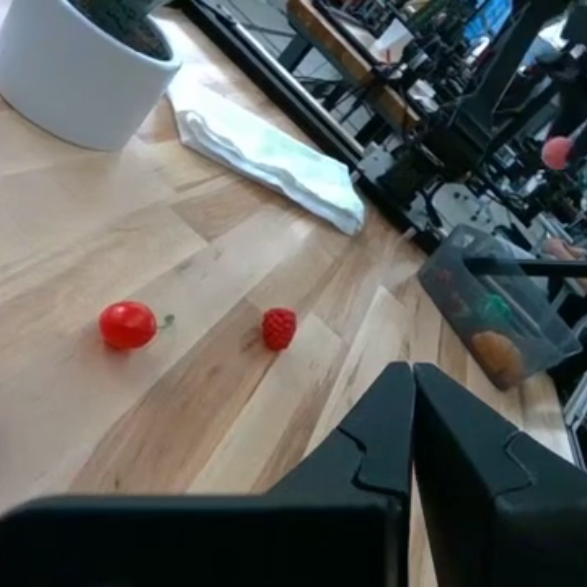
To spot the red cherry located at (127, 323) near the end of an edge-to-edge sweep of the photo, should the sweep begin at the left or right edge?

right

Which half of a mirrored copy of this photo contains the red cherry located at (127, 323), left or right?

right

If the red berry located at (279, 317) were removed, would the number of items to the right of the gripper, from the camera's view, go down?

no

